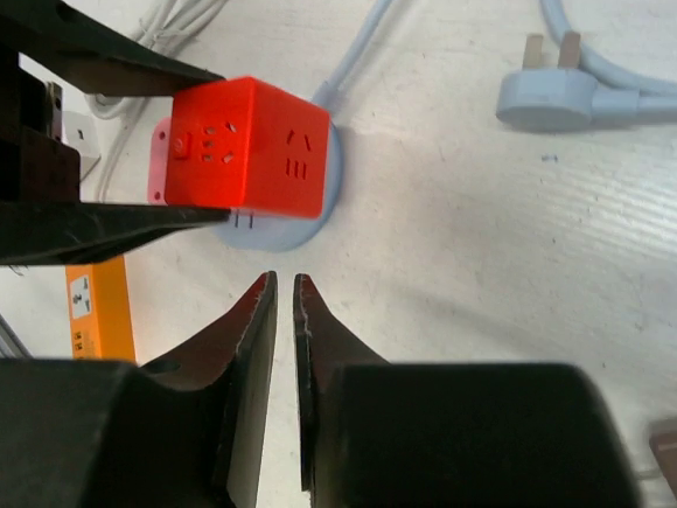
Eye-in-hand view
Would nudging the plug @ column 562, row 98 rightward in the camera's view give it more room from the red cube socket?
yes
If you traced a finger across the picture starting from its right side, would it hit the red cube socket after the plug?
yes
